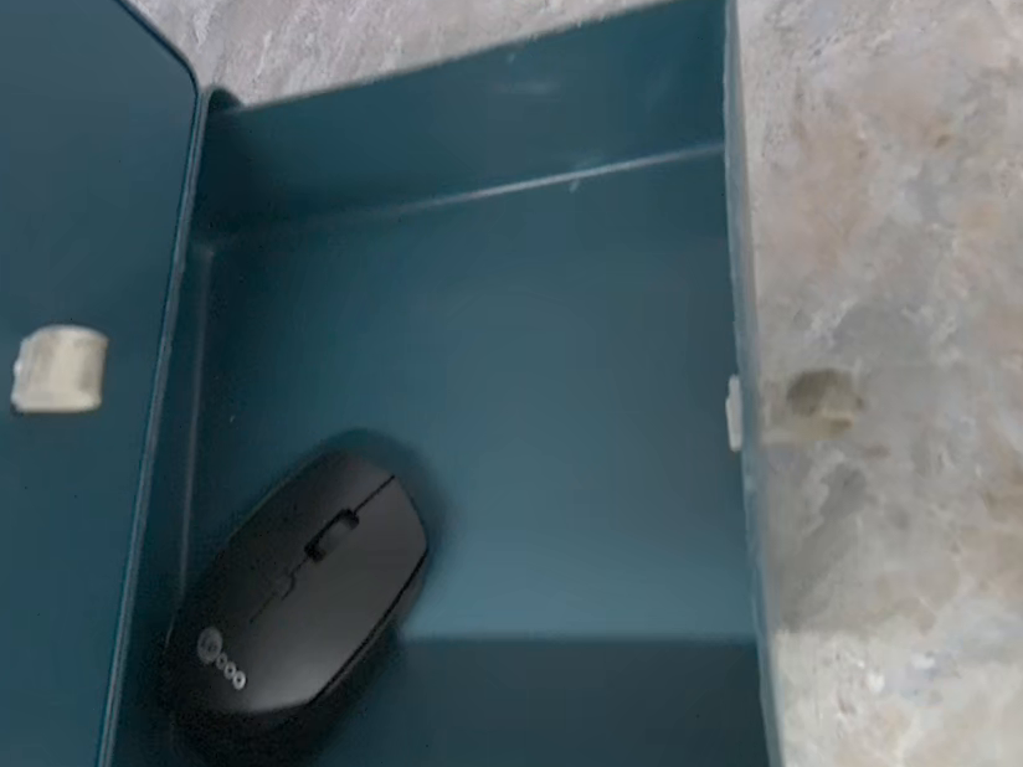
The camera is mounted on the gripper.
Question: Range to the black mouse near (306, 591) (centimeters)? Leave out the unit.
Answer: 23.9

Question: need width of the black mouse near (306, 591)
Measure in centimeters. Leave out the unit.
Answer: 5.5

